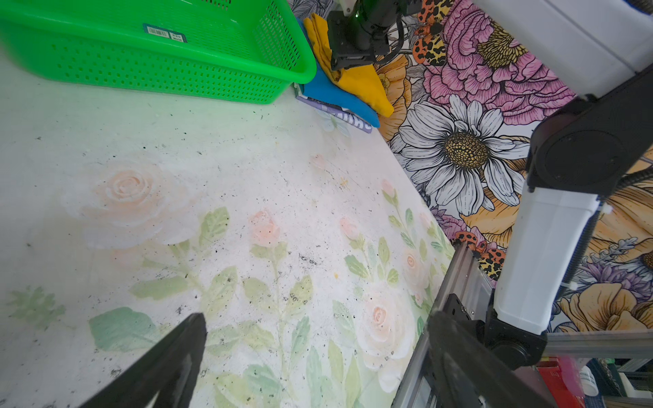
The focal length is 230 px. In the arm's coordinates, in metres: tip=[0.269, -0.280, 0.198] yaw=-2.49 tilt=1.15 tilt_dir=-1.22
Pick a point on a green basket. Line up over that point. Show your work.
Green basket: at (241, 64)
Where the gripper would land: (210, 349)
Gap right in the picture ≈ -0.052 m (measured in the arm's xy plane; from this camera angle, the point appears right of the landing spot)
Gap up in the picture ≈ 0.266 m
Picture right, in the arm's axes = (cos(yaw), sin(yaw)) = (cos(-2.49), sin(-2.49)) = (-0.795, -0.606)
Picture up, in the arm's axes = (-sin(yaw), cos(yaw)) = (0.606, -0.795)
Move = gap right × picture right + gap up × picture up = -0.052 × (-0.795, -0.606) + 0.266 × (0.606, -0.795) = (0.203, -0.180) m
Target = tip + move = (0.269, -0.280) + (0.203, -0.180) = (0.472, -0.460) m
Length of the move = √(0.203² + (-0.180)²) = 0.271 m
Lined up already (within 0.02 m)? 0.271 ≥ 0.02, so no
